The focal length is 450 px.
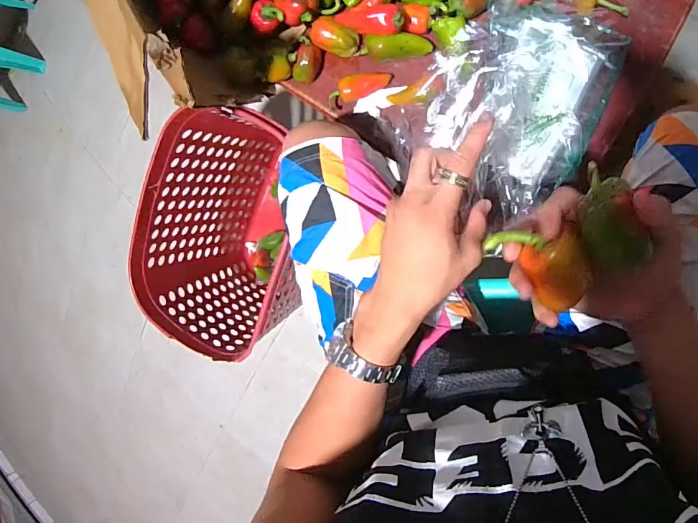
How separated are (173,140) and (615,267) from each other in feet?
2.333

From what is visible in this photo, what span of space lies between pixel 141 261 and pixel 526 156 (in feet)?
2.300

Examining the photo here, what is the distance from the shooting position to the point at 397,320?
0.364 metres

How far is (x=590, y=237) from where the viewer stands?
271mm

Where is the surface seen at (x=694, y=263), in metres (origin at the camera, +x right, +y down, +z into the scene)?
(0.327, 0.013, 0.333)

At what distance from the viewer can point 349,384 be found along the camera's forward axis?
38.3 cm

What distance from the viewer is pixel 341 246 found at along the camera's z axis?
44.3 centimetres

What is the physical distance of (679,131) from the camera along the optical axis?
1.058ft

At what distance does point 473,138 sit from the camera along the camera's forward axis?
0.330 meters

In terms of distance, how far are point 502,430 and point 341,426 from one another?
0.480 feet

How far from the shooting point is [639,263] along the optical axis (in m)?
0.271

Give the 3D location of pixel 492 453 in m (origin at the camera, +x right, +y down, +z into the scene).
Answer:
(0.093, 0.138, 0.280)

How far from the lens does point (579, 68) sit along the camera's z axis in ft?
1.433

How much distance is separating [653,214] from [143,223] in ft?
2.600

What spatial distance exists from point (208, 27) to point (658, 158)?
58.0cm

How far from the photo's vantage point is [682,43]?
547mm

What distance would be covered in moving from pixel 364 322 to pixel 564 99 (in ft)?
1.128

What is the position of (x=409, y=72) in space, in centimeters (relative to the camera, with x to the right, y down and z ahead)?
(7.2, -24.3, 53.0)
